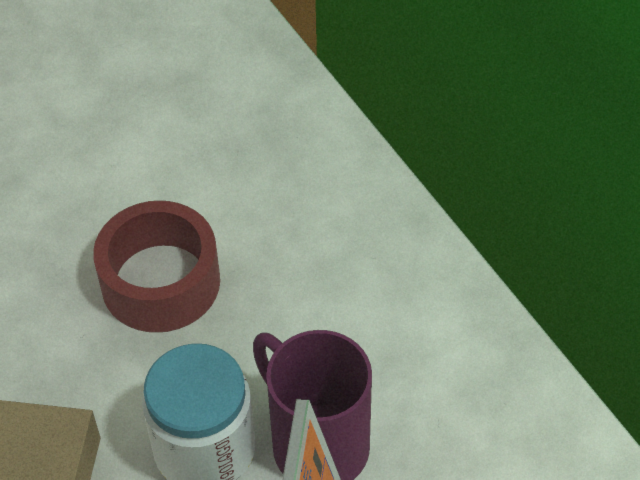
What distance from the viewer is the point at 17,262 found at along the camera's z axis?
1.187 metres

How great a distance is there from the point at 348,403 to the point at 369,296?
11.5 cm

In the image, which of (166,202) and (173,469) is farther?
(166,202)

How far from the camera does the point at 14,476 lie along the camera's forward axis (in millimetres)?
1017

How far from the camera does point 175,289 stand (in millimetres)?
1110

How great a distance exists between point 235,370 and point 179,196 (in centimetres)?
26.4

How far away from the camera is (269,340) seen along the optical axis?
1.026 meters

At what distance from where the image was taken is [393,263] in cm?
118.1

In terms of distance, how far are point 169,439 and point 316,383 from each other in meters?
0.132

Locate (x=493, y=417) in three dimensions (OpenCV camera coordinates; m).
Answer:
(0.136, 0.139, 1.093)

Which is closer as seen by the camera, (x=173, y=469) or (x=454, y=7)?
(x=173, y=469)

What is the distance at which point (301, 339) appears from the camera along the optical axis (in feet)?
3.326

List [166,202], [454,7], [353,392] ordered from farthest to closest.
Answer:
[454,7]
[166,202]
[353,392]

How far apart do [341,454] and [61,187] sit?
1.262 ft

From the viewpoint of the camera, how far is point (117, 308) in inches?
44.61

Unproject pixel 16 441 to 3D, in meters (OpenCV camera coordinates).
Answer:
(-0.225, 0.149, 1.034)

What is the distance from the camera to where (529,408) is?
1.097 meters

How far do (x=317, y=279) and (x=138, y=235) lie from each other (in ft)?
0.509

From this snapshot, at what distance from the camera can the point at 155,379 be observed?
100.3 cm

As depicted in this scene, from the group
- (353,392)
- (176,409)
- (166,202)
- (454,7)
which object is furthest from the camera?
(454,7)

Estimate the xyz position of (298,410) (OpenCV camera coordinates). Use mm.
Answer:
(-13, 104, 848)

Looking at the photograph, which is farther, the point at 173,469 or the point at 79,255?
the point at 79,255

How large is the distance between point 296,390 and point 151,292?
0.143m
